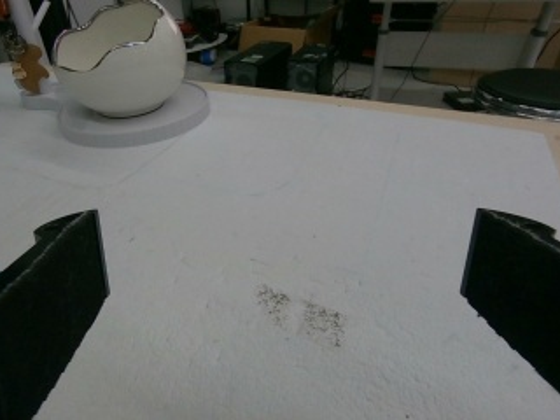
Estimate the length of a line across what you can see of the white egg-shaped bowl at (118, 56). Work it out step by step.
Physical span ~ 12.6 cm
Edge pixels: (70, 95), (178, 27)
Span in the image = sqrt((178 - 70)**2 + (95 - 27)**2) = 128 px
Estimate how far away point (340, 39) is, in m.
2.539
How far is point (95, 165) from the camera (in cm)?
34.7
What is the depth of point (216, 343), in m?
0.191
